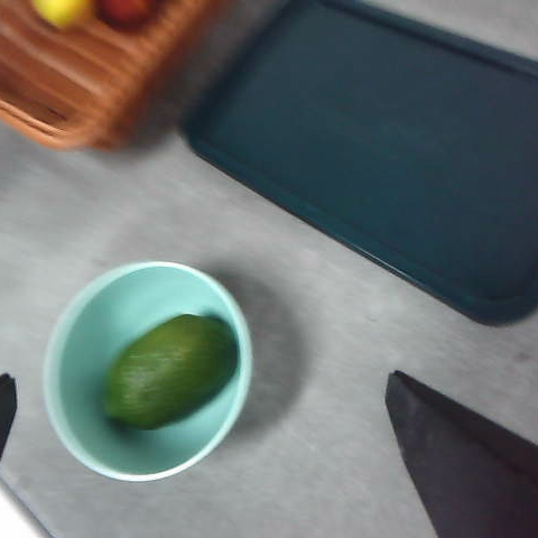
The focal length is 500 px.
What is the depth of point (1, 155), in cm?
44.7
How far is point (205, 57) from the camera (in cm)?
41.1
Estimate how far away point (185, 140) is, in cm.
38.7
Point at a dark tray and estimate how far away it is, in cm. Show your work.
Pixel: (397, 131)
Edge pixels: (345, 242), (464, 38)
Size in pixels = sqrt((464 - 345)^2 + (242 - 38)^2) = 236 px
True size ≈ 16.3 cm
Depth = focal length * true size / size in pixels = 500 * 16.3 / 236 = 34.5 cm
